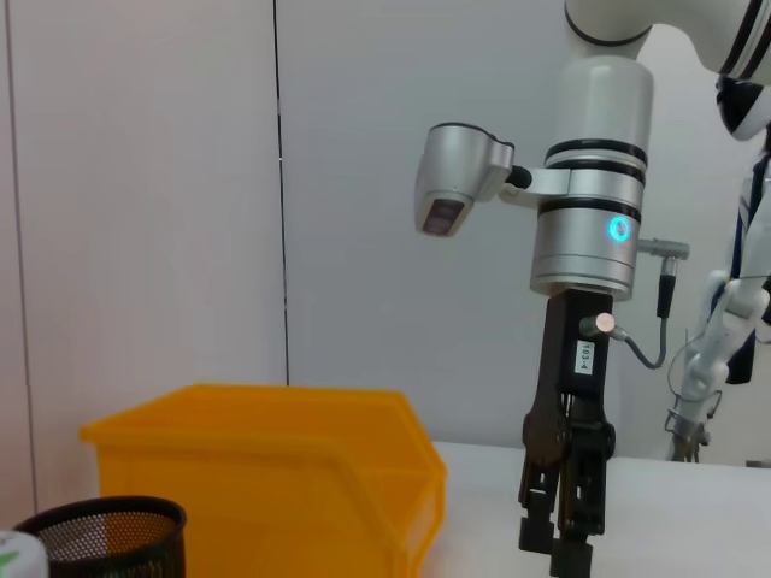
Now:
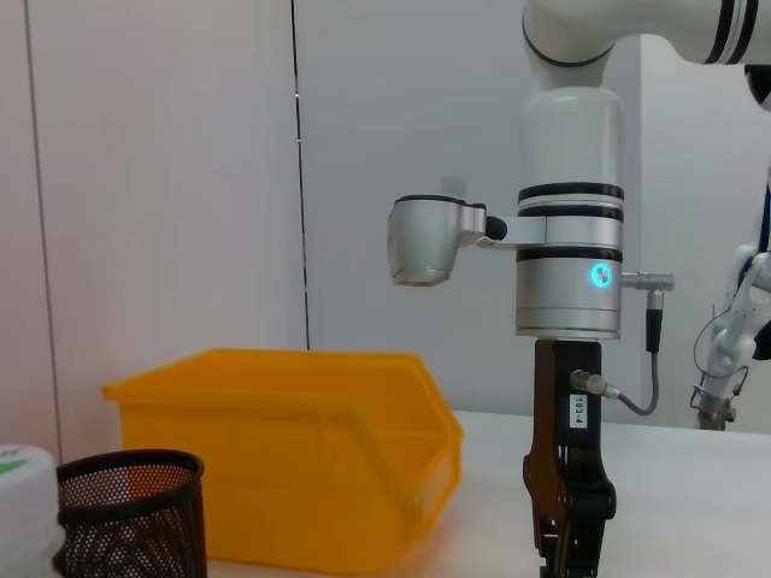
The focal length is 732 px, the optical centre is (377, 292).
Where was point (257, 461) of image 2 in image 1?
[239, 505]
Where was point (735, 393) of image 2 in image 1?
[709, 416]
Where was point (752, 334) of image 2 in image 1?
[725, 359]
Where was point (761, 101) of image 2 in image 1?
[734, 130]
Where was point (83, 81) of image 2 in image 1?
[62, 117]
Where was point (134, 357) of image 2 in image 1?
[111, 394]
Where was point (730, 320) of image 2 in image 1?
[704, 345]
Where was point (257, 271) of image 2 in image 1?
[236, 304]
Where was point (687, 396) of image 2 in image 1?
[663, 419]
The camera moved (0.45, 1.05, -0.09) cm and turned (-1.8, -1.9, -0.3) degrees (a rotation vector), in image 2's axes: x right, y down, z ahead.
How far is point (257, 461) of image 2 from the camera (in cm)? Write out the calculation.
Same point in image 1: (239, 505)
Lens distortion: small
Corrected for the turn = (239, 505) rotated by (1.8, 1.9, 0.3) degrees = (264, 478)
Parallax in y = 478 - 461 = 17 px
Pixels from centre = 478 - 292 = 186 px
Depth = (focal length * move down - pixels from centre * move ahead) / parallax = (732 * 1.05 - 186 * (-0.09)) / 17 = (768.6 - (-16.74)) / 17 = 785.34 / 17 = 46.2 cm
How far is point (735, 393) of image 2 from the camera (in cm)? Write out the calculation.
Same point in image 1: (709, 416)
Lens distortion: small
Corrected for the turn = (709, 416) rotated by (1.8, 1.9, 0.3) degrees = (736, 396)
Parallax in y = 396 - 393 = 3 px, too small to triangulate
Estimated depth: about 192.2 cm
